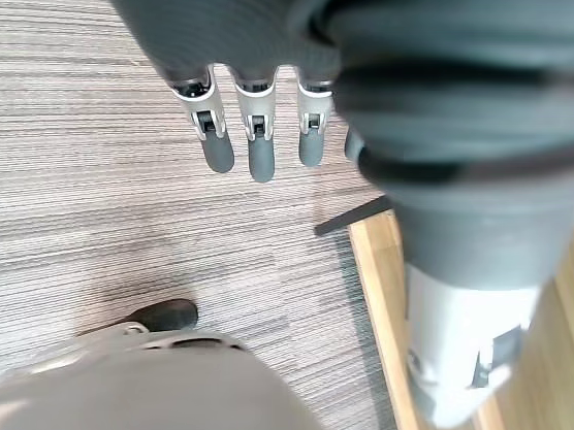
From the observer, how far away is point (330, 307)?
2.030ft

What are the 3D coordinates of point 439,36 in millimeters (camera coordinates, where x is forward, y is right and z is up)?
(45, 22, 26)

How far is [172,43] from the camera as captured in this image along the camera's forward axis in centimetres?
7.8

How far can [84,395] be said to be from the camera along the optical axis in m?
0.107

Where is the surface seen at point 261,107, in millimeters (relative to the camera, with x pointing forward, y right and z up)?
(140, -11, 48)

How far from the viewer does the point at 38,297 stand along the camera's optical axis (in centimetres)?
44.4

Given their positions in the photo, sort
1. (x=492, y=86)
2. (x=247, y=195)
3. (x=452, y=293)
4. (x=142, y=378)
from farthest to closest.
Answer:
(x=247, y=195) → (x=142, y=378) → (x=452, y=293) → (x=492, y=86)

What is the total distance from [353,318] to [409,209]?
2.023 ft

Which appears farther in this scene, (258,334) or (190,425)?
(258,334)

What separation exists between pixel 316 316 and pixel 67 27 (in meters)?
0.679

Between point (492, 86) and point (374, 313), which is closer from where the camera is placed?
point (492, 86)

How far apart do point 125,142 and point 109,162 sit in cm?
4.3

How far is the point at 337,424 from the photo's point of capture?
0.577m

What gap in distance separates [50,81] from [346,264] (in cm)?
62.0

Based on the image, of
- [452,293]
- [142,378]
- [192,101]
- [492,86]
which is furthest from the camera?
[192,101]

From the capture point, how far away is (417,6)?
0.045m

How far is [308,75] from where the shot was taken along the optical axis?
0.115m

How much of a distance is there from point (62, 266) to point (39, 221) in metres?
0.076

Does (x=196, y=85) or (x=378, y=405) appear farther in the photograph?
(x=378, y=405)

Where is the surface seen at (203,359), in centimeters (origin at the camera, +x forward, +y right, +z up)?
(10.8, -2.9, -5.0)

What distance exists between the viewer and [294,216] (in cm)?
62.8

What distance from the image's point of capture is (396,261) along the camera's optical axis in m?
0.536
